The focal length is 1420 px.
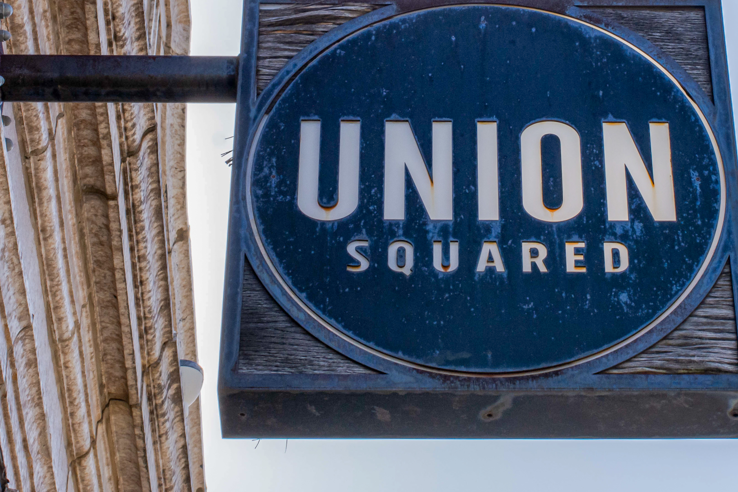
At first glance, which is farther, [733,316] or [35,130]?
[35,130]

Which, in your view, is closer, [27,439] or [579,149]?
[579,149]

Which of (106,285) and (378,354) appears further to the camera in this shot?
(106,285)

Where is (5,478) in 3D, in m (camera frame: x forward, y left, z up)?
(4.24, 1.06, -0.68)

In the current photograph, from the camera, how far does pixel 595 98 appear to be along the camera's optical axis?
12.0 ft

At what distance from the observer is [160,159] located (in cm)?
560

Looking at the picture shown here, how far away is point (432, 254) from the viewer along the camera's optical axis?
135 inches

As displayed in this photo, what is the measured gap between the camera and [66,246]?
4.89 meters

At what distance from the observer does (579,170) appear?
351cm

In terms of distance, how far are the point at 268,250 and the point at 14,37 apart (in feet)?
4.10

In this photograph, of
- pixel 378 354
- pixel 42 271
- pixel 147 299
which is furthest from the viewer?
pixel 147 299

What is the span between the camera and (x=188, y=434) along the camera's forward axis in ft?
21.0

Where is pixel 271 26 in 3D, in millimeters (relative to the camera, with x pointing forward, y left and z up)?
(3840, 263, 595)

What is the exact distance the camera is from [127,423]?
222 inches

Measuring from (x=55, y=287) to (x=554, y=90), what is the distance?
6.30 feet

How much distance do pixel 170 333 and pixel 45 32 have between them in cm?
171

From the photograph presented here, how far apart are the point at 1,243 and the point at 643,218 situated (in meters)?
1.87

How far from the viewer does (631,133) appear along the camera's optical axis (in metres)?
3.61

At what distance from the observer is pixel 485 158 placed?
3.57 meters

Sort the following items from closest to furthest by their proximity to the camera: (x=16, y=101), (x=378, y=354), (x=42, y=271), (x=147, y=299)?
1. (x=378, y=354)
2. (x=16, y=101)
3. (x=42, y=271)
4. (x=147, y=299)

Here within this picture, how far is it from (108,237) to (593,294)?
2.39 metres

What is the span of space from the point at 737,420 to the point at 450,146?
977 millimetres

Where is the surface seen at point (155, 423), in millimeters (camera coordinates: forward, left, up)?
(5875, 871, -721)
